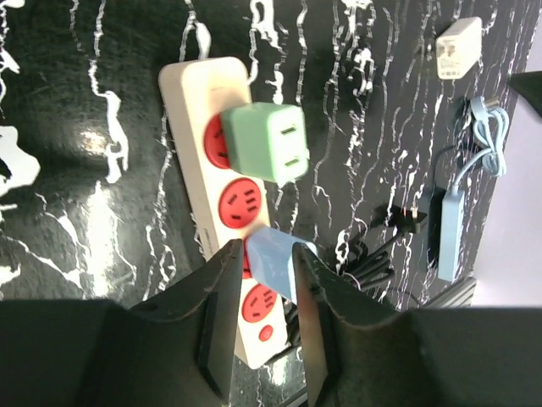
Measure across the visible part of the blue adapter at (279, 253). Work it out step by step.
Real size ≈ 4.2 cm
Endpoints: (265, 286), (288, 234)
Size in the image = √((288 - 265)² + (286 - 234)²) = 57 px
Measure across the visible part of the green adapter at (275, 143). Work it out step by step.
Real size ≈ 4.9 cm
Endpoints: (227, 150), (306, 139)
Size in the image = √((306 - 227)² + (150 - 139)²) = 80 px
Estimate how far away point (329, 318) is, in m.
0.068
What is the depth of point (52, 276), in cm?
18.9
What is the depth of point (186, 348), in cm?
5.0
